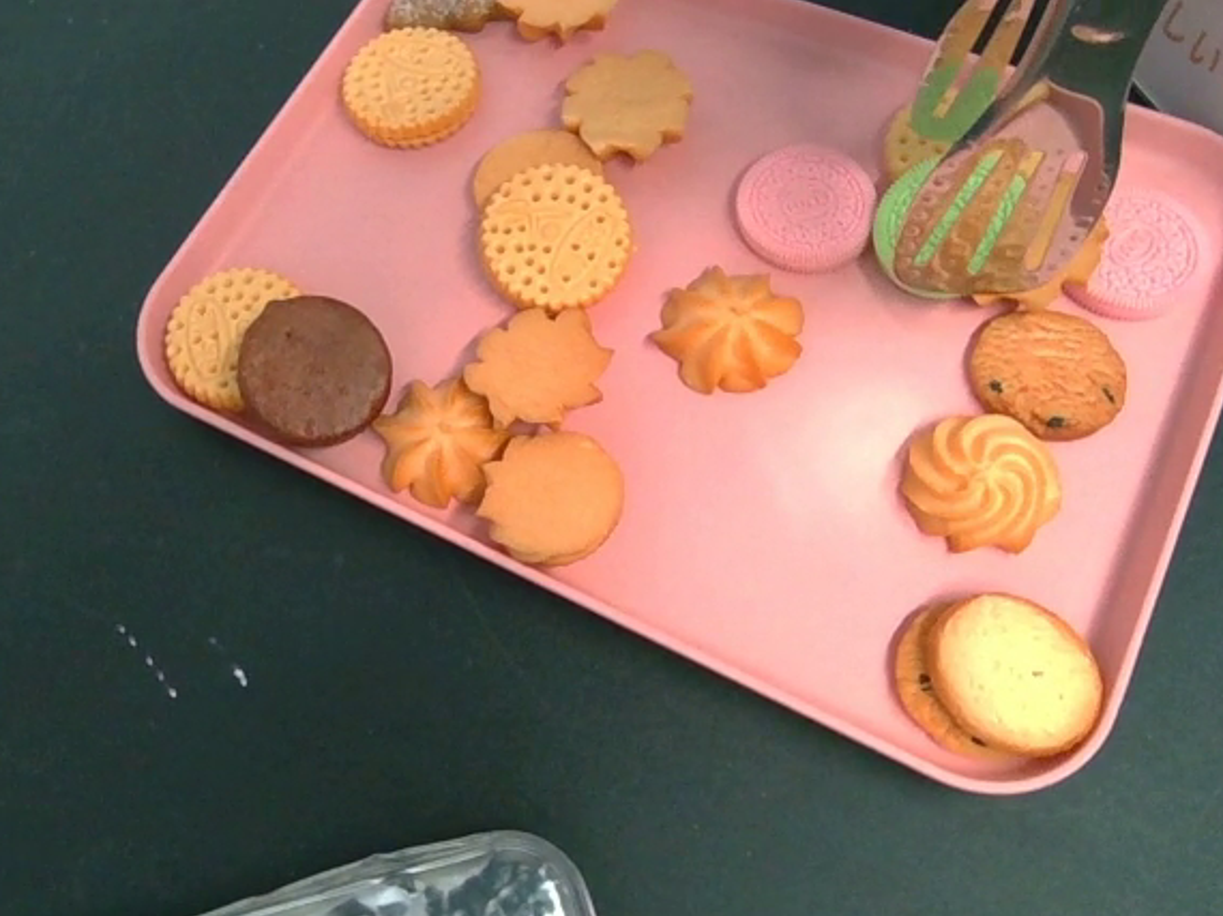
If the photo is rotated 180 degrees, on which side of the dark brown cookie near (314, 367) does the pale pink cookie near (807, 196) appear, right or left? Left.
Sweeping a ruler's edge top-to-bottom across the picture, which object does it meet first, the dark brown cookie near (314, 367) or the pale pink cookie near (807, 196)? The pale pink cookie.
If you stood behind the lens, would the dark brown cookie near (314, 367) be on your right compared to the orange cookie near (629, 89)? No.
